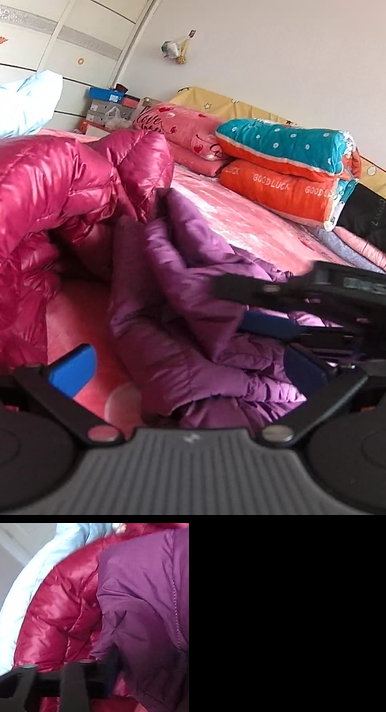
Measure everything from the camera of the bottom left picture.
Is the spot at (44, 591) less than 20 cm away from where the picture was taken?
No.

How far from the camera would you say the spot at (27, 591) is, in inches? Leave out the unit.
13.2

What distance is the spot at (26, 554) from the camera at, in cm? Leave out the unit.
266.6

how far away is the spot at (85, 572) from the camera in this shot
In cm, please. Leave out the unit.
27.4

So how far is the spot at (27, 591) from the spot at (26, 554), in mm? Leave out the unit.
2490

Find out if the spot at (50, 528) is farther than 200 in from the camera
No.

